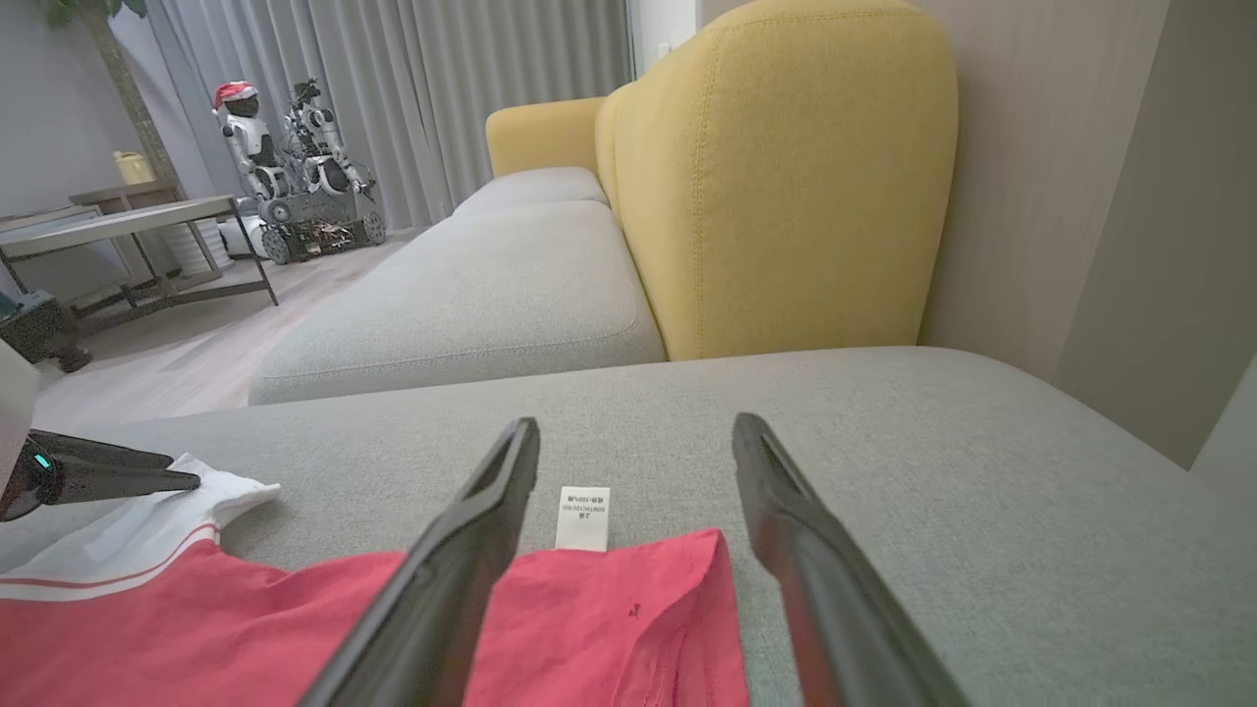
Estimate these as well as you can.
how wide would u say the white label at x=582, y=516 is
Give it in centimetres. 3cm
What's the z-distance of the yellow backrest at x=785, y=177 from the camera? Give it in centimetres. 49cm
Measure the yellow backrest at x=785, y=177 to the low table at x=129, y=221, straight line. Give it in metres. 2.30m
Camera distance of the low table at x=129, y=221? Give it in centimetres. 165cm
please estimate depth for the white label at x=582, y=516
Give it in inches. 10in
